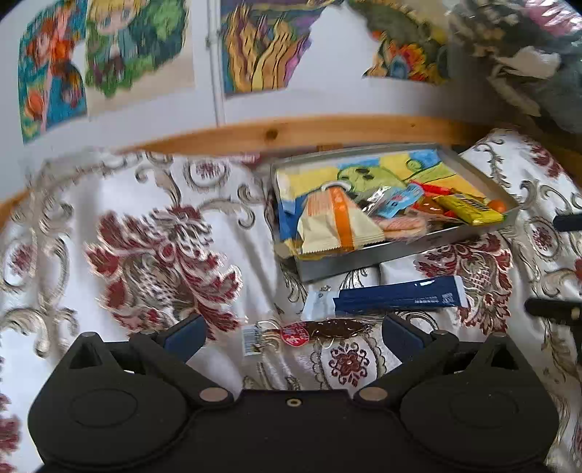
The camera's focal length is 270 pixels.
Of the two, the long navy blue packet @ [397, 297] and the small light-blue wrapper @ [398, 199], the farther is the small light-blue wrapper.
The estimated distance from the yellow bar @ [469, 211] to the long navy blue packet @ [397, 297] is 5.9 inches.
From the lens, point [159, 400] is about 2.1 inches away.
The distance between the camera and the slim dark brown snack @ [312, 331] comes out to 9.2 inches.
